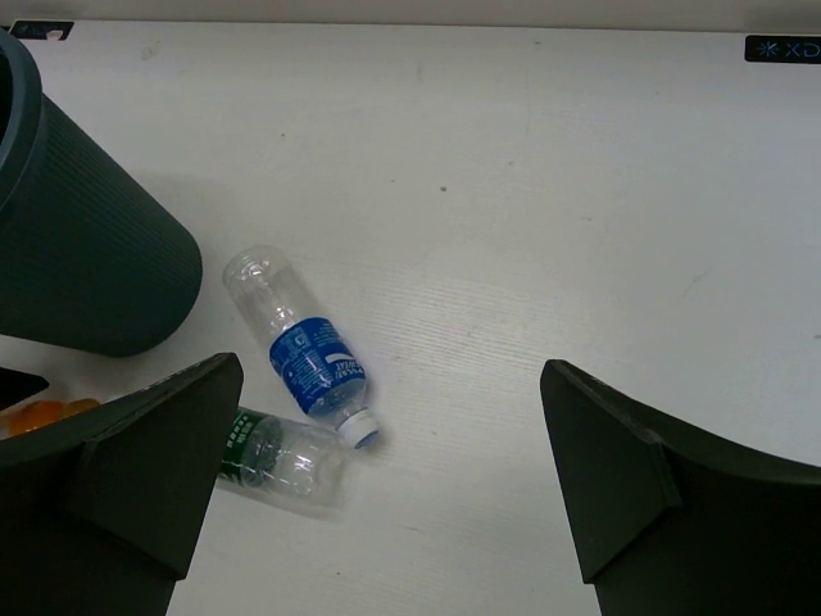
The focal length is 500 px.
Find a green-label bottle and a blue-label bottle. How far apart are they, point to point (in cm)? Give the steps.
Green-label bottle: at (270, 456), depth: about 40.6 cm
Blue-label bottle: at (309, 353), depth: about 42.5 cm
Offset across the image: about 8.7 cm
Depth offset = 42.5 - 40.6 = 1.9 cm
Total distance = sqrt(offset across the image^2 + depth offset^2) = sqrt(8.7^2 + 1.9^2) = 8.9 cm
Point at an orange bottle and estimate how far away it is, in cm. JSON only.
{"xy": [31, 415], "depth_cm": 47.7}
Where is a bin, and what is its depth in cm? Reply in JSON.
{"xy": [77, 245], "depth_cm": 37.5}
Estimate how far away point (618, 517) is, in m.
0.096
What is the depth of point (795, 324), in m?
0.416
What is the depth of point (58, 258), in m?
0.365
